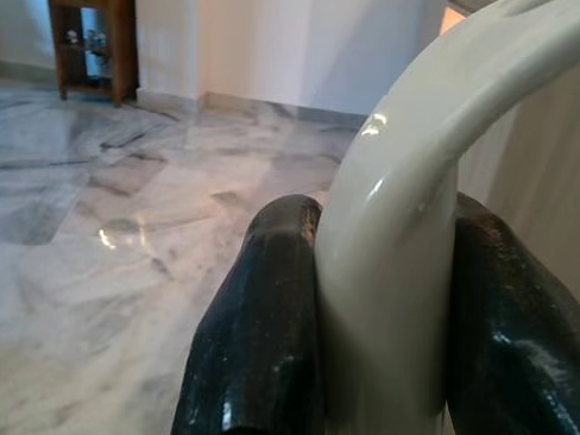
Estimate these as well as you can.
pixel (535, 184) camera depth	65.5 centimetres
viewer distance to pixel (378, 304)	6.4 centimetres
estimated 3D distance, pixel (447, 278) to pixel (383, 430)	2.6 centimetres
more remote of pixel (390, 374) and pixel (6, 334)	Pixel (6, 334)
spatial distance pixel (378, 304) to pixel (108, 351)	113.4 centimetres
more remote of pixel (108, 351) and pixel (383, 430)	Pixel (108, 351)
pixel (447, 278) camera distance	6.5 centimetres
